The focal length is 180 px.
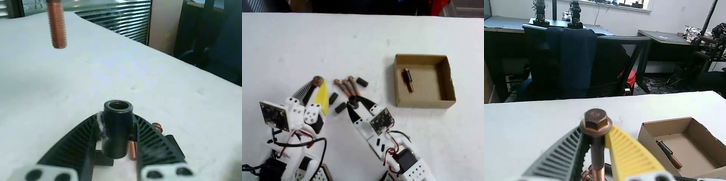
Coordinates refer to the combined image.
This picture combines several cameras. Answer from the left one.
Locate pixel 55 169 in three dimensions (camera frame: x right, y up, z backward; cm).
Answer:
(-2.8, -3.4, -7.7)

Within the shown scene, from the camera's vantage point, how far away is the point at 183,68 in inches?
17.65

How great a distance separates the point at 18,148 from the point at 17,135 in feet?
0.069

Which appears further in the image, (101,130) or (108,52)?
(108,52)

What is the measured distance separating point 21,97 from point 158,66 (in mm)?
301

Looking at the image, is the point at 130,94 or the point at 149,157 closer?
the point at 149,157

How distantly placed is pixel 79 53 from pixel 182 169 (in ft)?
1.312

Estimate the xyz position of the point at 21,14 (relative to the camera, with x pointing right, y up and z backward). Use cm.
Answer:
(-39.4, 30.1, -70.9)

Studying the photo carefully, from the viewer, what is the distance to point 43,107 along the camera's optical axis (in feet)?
0.938

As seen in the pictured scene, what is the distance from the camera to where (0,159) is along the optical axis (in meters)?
0.213

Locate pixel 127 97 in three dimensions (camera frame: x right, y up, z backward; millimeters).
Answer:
(12, -14, -333)

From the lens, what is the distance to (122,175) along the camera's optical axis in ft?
0.726

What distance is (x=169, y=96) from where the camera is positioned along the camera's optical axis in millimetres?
353

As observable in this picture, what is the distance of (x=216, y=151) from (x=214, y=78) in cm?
21.9

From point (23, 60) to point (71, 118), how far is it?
0.633 feet

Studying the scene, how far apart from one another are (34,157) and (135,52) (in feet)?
1.139

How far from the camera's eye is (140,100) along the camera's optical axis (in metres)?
0.332

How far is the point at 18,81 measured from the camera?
1.056ft

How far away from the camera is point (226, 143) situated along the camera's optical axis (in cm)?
28.1

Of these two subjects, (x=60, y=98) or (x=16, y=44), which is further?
(x=16, y=44)

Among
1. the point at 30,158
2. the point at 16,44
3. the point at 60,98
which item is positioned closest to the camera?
the point at 30,158

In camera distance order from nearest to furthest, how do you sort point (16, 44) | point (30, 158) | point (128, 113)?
1. point (128, 113)
2. point (30, 158)
3. point (16, 44)

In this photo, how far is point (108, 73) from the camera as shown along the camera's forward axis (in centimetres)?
38.5
